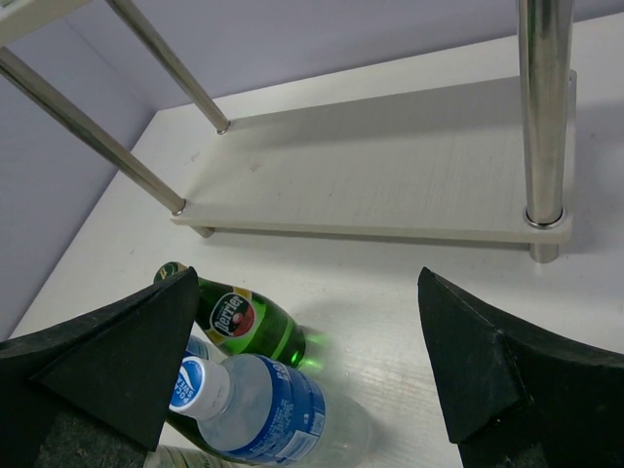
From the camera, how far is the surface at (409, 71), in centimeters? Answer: Somewhere near 59.2 centimeters.
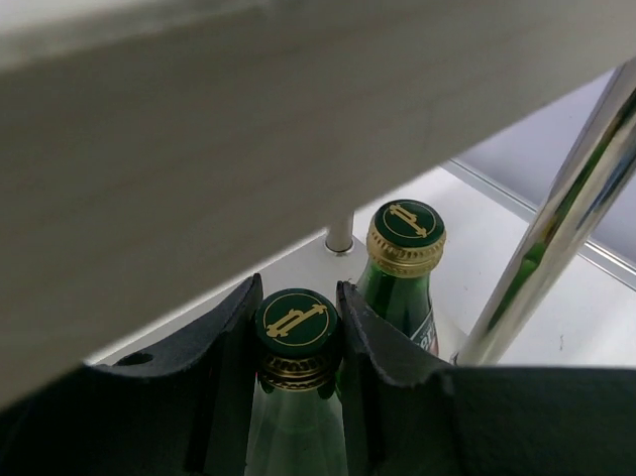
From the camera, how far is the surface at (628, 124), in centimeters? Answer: Somewhere near 14.0 centimeters.
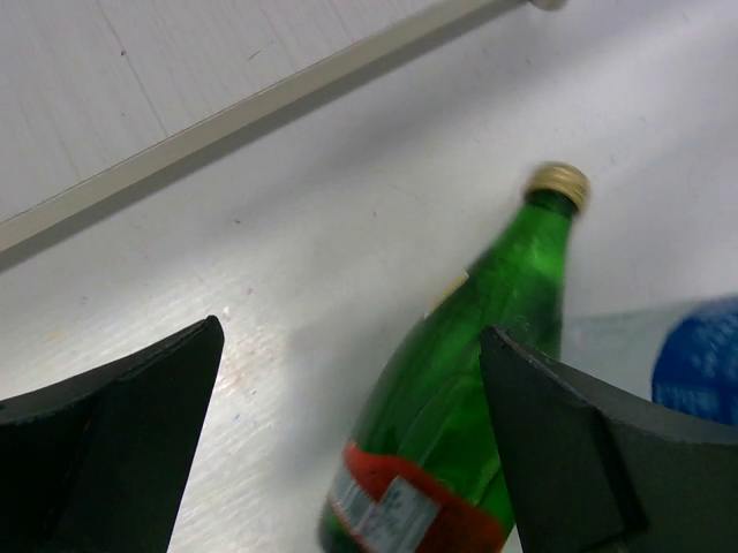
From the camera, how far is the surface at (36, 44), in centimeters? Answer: Somewhere near 17.1 centimeters.
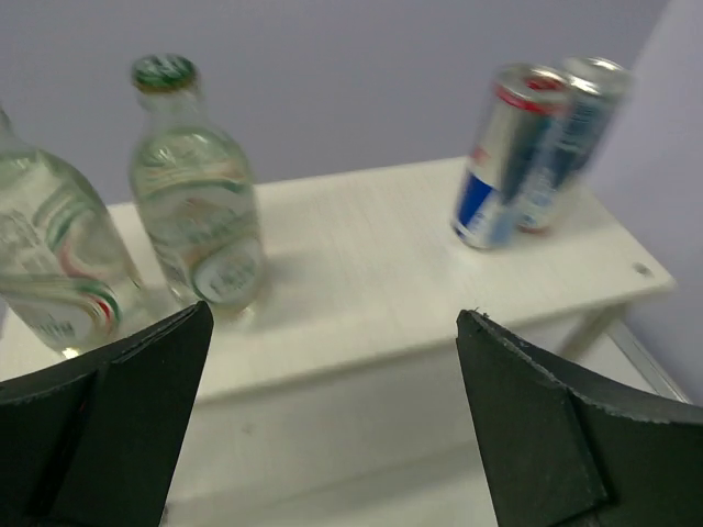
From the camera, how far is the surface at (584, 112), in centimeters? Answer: Somewhere near 29.3 centimeters.
